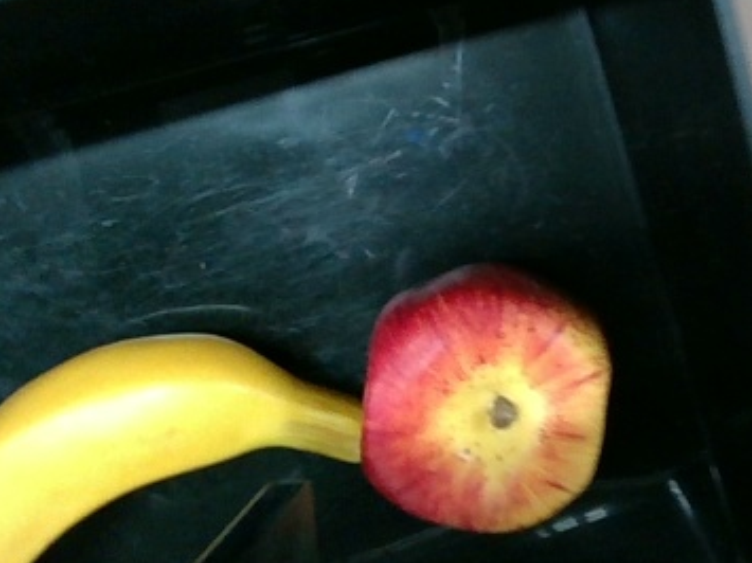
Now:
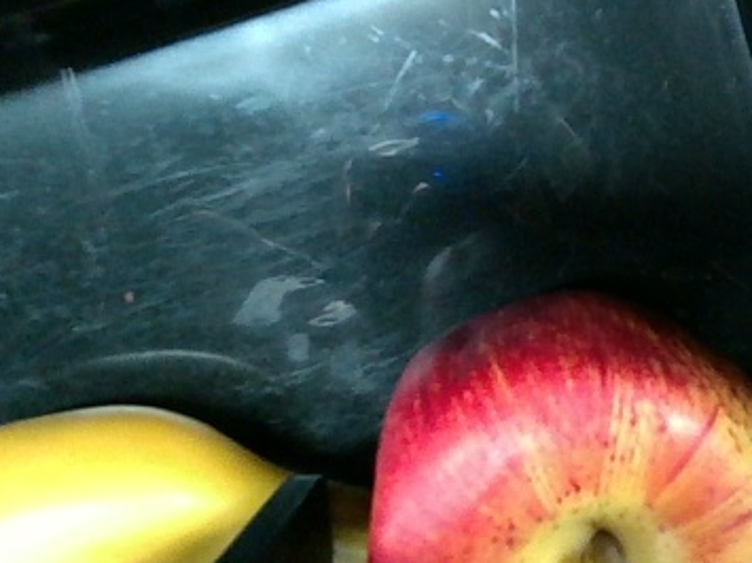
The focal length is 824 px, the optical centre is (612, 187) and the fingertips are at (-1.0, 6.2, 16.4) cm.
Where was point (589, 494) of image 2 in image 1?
[490, 365]
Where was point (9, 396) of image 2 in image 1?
[122, 329]
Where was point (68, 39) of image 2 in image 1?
[172, 98]
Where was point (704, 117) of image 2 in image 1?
[585, 153]
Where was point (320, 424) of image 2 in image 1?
[325, 353]
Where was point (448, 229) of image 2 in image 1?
[414, 225]
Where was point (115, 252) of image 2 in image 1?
[194, 236]
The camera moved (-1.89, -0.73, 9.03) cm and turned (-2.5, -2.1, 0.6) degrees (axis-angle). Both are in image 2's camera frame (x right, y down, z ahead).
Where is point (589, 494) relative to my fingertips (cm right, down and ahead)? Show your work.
In image 1: (490, 365)
Lens distortion: small
With the camera's turn undone = (490, 365) rotated by (2.5, 2.1, -0.6) degrees = (523, 328)
Shift in y = 328 − 494 = -166 px
Pixels from centre = 328 − 187 = 141 px
Depth = (focal length × move down − pixels from centre × move ahead) ÷ shift = (824 × (-0.73) − 141 × 9.03) ÷ (-166) = (-601.52 − 1273.23) ÷ (-166) = -1874.75 ÷ (-166) = 11.3 cm
Right of the camera = (x − centre x) × depth ÷ focal length = (589 − 612) × 11.3 ÷ 824 = -0.3 cm
Down from the camera = (y − centre y) × depth ÷ focal length = (494 − 187) × 11.3 ÷ 824 = 4.2 cm
From the fingertips = (right, down, depth) − fingertips = (-0.3, 4.2, 11.3) − (-1.0, 6.2, 16.4) = (0.7, -2.0, -5.1) cm
Would closing now pinch that exact spot? no
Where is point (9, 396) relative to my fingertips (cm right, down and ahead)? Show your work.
In image 1: (122, 329)
Lens distortion: small
With the camera's turn undone = (122, 329) rotated by (2.5, 2.1, -0.6) degrees = (166, 295)
Shift in x = 166 − 9 = 157 px
Pixels from centre = 166 − 612 = -446 px
Depth = (focal length × move right − pixels from centre × move ahead) ÷ shift = (824 × (-1.89) − (-446) × 9.03) ÷ 157 = (-1557.36 − (-4027.38)) ÷ 157 = 2470.02 ÷ 157 = 15.7 cm
Right of the camera ≈ -11.6 cm
Down from the camera ≈ 4.1 cm
From the fingertips = (right, down, depth) − fingertips = (-11.6, 4.1, 15.7) − (-1.0, 6.2, 16.4) = (-10.6, -2.1, -0.7) cm
Would closing now pinch that exact spot? no
